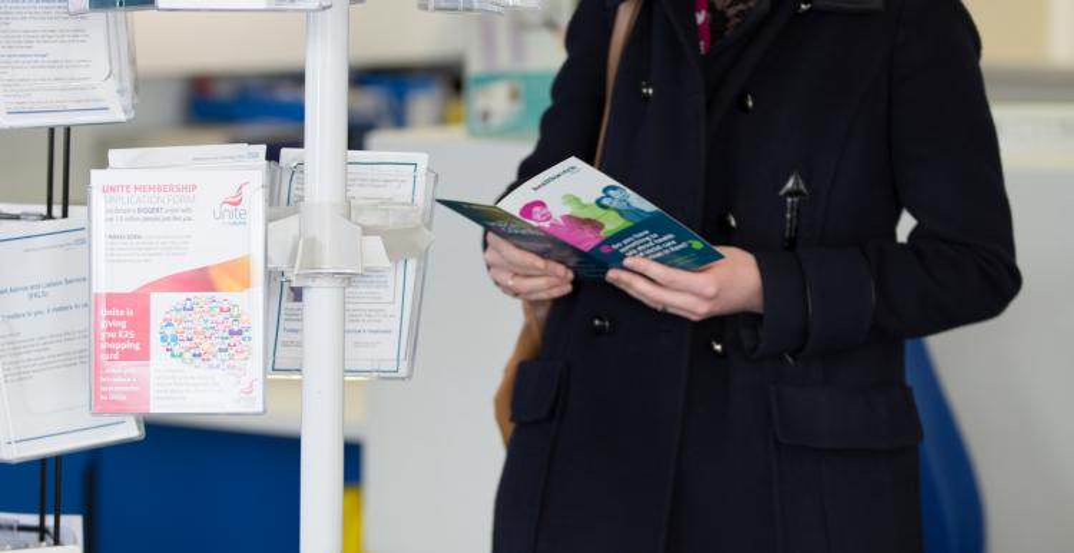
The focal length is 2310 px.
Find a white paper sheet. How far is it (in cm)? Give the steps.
Pixel: (373, 290)
Edge pixels: (347, 373), (373, 152)
Size in pixels = √((373 - 347)² + (373 - 152)²) = 223 px
Actual size ≈ 19.1 cm
Distance from the camera = focal length × actual size / size in pixels = 2310 × 19.1 / 223 = 197.9 cm
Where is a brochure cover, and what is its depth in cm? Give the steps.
Pixel: (587, 224)
Edge pixels: (438, 201), (722, 255)
Size in pixels = √((722 - 438)² + (255 - 201)²) = 289 px
Actual size ≈ 27.7 cm
Distance from the camera = focal length × actual size / size in pixels = 2310 × 27.7 / 289 = 221.4 cm
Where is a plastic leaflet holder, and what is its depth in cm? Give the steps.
Pixel: (179, 280)
Edge pixels: (173, 411), (182, 148)
Size in pixels = √((182 - 173)² + (411 - 148)²) = 263 px
Actual size ≈ 21.3 cm
Distance from the camera = focal length × actual size / size in pixels = 2310 × 21.3 / 263 = 187.1 cm
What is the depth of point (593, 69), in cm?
260.4
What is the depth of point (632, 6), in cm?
255.6
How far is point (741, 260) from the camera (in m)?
2.354
